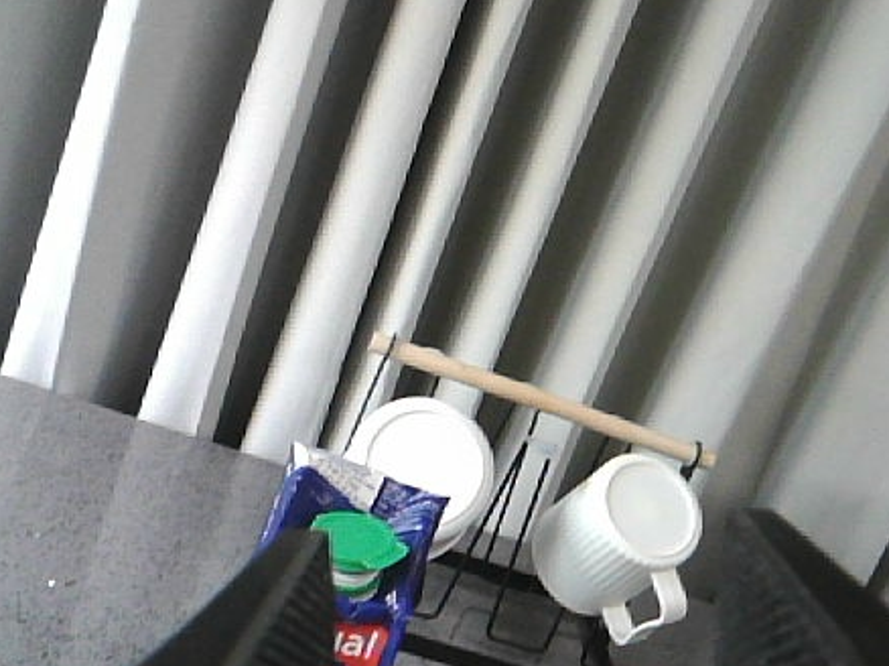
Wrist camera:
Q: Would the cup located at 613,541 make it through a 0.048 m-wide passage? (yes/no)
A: No.
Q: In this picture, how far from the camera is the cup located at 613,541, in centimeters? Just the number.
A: 60.2
